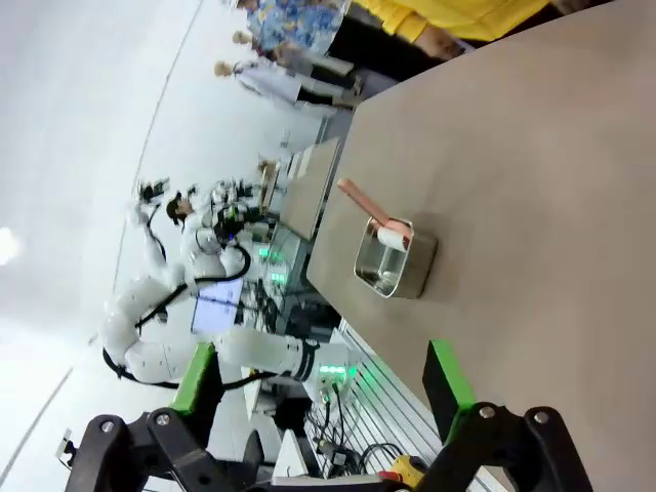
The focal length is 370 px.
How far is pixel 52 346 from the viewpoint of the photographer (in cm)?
385.9

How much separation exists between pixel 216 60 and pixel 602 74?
4912 millimetres

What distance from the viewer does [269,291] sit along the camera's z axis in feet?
7.486

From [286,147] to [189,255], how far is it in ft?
13.629

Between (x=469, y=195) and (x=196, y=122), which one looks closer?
(x=469, y=195)

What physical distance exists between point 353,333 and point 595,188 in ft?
2.888

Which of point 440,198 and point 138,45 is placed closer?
point 440,198

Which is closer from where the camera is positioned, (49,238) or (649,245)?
(649,245)

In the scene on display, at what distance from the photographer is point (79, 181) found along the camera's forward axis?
4068 mm

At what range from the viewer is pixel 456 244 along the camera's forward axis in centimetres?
53.5

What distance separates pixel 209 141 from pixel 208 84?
0.772m

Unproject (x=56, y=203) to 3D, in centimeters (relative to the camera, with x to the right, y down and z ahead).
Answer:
(-362.8, -66.9, 401.1)

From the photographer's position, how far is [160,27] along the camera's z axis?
3864 mm

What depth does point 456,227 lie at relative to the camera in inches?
21.48

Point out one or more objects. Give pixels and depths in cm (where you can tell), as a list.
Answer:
- table (554, 195): 37.6 cm
- pan (396, 257)

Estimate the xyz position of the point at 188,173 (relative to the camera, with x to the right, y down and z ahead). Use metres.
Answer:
(-1.873, -1.063, 4.649)

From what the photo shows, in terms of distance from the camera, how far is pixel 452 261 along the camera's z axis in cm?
53.3

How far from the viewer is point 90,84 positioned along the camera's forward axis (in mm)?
3761
